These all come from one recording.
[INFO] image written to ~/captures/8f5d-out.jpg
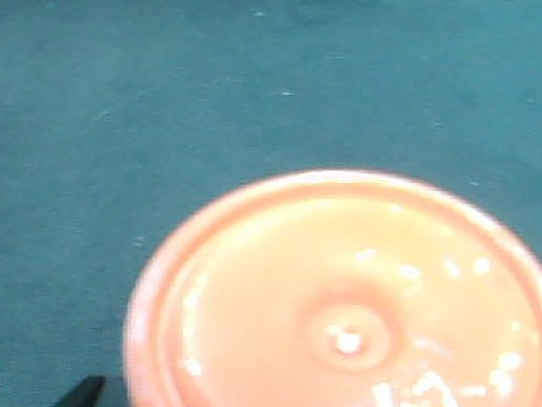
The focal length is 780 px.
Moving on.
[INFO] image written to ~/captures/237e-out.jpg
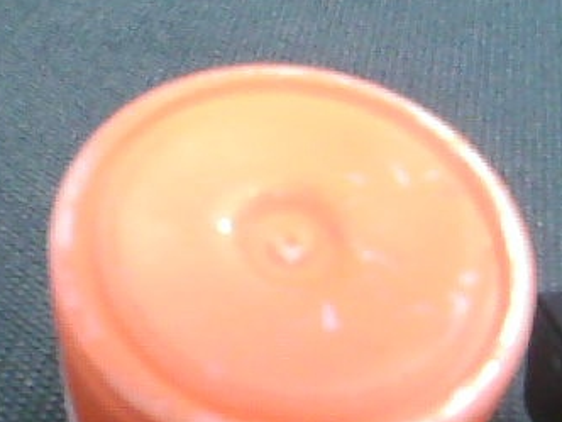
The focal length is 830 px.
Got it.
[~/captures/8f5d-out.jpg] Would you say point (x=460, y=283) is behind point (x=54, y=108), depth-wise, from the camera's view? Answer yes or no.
no
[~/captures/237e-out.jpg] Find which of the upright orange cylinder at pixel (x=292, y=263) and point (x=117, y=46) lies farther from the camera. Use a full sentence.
Between the upright orange cylinder at pixel (x=292, y=263) and point (x=117, y=46), the greater distance from the camera belongs to point (x=117, y=46).
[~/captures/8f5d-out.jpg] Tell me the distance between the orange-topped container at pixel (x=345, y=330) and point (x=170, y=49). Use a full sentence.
Point (x=170, y=49) lies at a distance from the orange-topped container at pixel (x=345, y=330) of about 0.639 m.
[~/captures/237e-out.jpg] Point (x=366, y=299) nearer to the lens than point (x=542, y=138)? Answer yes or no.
yes
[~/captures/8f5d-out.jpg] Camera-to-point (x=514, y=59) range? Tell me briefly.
From the lens, point (x=514, y=59) is about 0.657 m away.
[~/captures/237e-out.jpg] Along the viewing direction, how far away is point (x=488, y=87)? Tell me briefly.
The z-distance from the camera to point (x=488, y=87) is 0.208 m.
